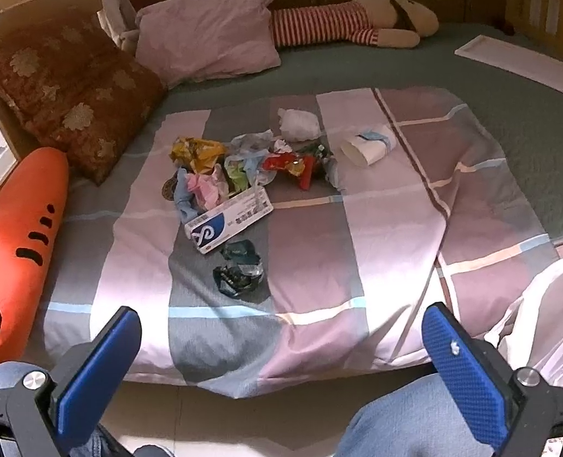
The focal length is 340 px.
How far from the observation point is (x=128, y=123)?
731mm

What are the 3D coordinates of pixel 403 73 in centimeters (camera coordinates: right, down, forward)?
(36.1, -45.4, 87.2)

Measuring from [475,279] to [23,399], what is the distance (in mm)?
474

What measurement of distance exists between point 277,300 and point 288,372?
9.8 centimetres

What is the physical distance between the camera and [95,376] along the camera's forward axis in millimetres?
77

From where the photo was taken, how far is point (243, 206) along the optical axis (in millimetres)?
506

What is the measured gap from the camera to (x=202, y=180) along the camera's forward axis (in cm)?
53.2

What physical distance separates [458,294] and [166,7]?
4.122 feet

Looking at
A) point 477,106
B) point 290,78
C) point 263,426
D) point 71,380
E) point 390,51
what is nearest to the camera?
point 71,380

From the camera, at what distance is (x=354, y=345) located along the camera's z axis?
0.36 metres

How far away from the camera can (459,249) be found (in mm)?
433

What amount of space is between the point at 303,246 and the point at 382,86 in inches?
22.75

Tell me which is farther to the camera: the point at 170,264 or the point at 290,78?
the point at 290,78

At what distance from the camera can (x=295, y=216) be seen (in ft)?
1.72

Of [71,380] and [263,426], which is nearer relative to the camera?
[71,380]

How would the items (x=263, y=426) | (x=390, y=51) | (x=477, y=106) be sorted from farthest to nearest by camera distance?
(x=390, y=51), (x=477, y=106), (x=263, y=426)

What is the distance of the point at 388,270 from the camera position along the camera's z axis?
0.43 meters

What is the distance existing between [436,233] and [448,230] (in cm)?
3.0

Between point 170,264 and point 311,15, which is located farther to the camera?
point 311,15

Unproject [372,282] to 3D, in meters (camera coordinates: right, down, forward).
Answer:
(0.116, 0.069, 0.416)

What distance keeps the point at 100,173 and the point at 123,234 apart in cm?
21.7

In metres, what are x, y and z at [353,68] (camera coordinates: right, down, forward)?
(0.219, -0.487, 0.927)

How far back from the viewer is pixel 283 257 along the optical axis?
47.3 cm
